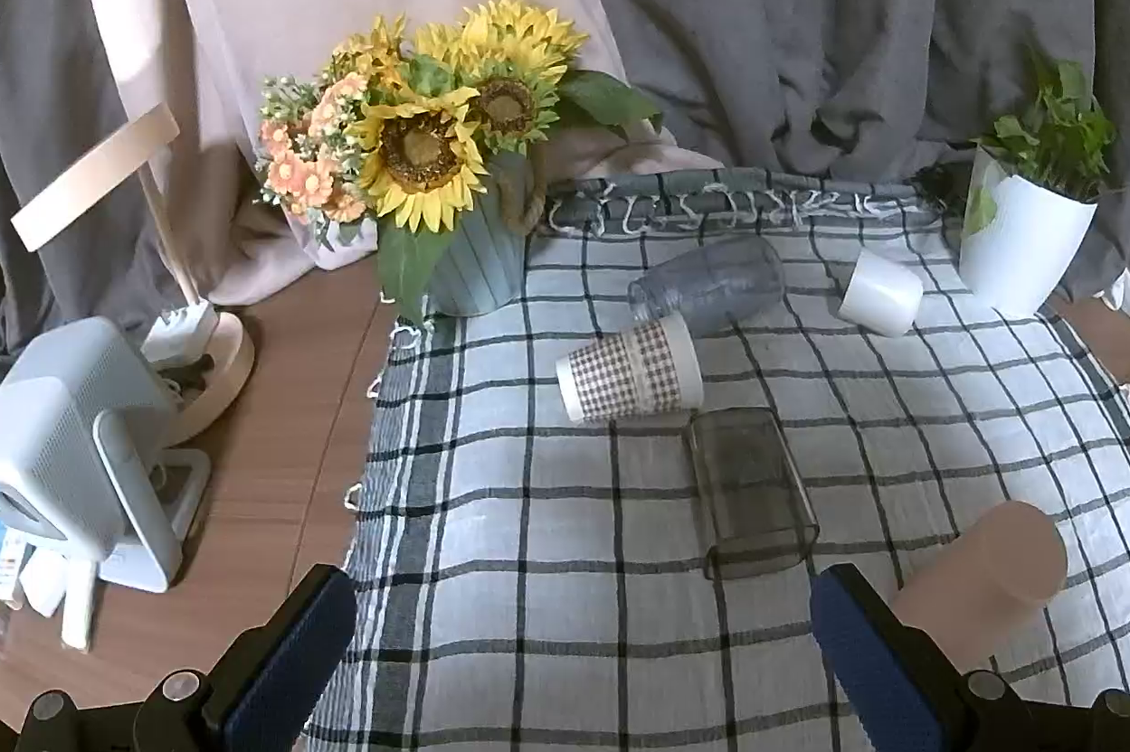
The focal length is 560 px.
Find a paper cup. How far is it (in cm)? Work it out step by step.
Location: (641, 371)
Edge pixels: (564, 398), (696, 356)
Size in the image = √((696 − 564)² + (398 − 356)²) = 139 px
Real size ≈ 9.4 cm
Depth = focal length × real size ÷ size in the image = 560 × 9.4 ÷ 139 = 37.9 cm
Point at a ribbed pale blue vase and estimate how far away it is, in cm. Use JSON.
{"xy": [480, 268], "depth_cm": 46.9}
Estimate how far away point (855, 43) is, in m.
0.415
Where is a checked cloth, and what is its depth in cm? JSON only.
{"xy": [551, 721], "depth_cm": 27.6}
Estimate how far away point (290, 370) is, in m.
0.504
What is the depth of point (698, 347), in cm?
45.8
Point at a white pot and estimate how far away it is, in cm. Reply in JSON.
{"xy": [1023, 231], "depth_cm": 38.1}
